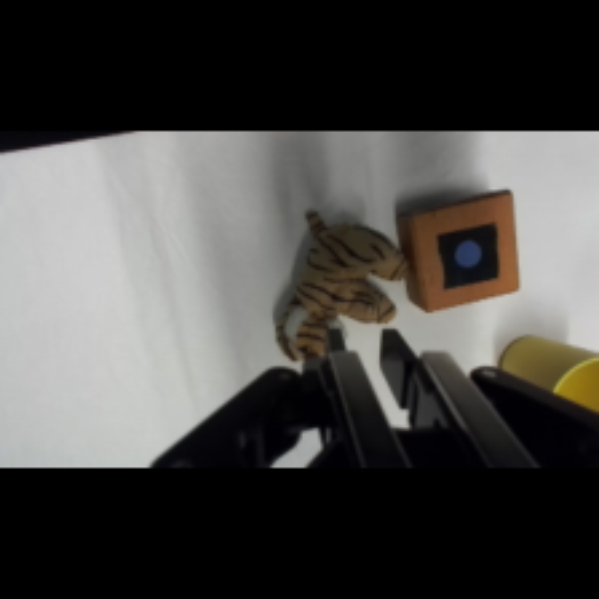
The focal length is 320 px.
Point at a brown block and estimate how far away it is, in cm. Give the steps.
Location: (439, 247)
Edges: (413, 264), (514, 240)
Size in the image = sqrt((514 - 413)^2 + (264 - 240)^2) = 104 px
Physical size: about 9.0 cm
Depth = focal length * physical size / size in the image = 320 * 9.0 / 104 = 27.7 cm
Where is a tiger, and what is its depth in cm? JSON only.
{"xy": [332, 284], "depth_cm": 26.7}
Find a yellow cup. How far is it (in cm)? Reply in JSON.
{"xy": [565, 367], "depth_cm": 26.9}
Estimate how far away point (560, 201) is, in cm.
31.1
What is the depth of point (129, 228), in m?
0.297
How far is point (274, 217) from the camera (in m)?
0.302
